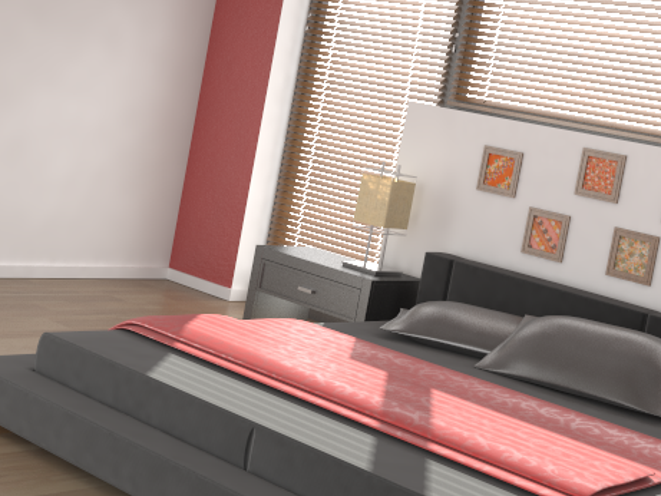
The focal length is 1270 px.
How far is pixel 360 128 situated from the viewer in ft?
21.1

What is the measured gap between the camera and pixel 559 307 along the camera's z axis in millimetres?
5136

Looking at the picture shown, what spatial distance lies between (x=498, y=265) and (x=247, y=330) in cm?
169

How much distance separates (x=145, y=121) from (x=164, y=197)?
1.50ft

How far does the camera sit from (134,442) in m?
3.39

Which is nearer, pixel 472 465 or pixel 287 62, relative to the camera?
pixel 472 465

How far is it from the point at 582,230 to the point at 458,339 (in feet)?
2.95

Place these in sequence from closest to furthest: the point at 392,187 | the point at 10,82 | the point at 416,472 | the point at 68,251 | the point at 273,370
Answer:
the point at 416,472, the point at 273,370, the point at 392,187, the point at 10,82, the point at 68,251

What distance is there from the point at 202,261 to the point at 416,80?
5.15 feet

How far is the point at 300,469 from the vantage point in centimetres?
320

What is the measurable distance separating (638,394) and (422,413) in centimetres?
105

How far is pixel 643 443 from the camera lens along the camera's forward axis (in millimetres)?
3708

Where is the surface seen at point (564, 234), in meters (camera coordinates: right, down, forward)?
(0.98, -0.06, 5.33)

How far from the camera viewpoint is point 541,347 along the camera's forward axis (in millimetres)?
4478

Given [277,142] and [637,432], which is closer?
[637,432]

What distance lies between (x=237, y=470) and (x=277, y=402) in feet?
1.04

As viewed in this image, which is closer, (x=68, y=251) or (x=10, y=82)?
(x=10, y=82)

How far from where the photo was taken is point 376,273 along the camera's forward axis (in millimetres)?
5593

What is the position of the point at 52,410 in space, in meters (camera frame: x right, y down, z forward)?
(-0.78, 0.45, 3.60)

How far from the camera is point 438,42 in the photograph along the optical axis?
20.1 feet

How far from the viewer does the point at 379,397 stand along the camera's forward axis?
361cm

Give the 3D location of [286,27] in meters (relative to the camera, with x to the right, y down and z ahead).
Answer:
(-0.23, -1.15, 6.60)

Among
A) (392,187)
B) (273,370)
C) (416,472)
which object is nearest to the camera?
(416,472)
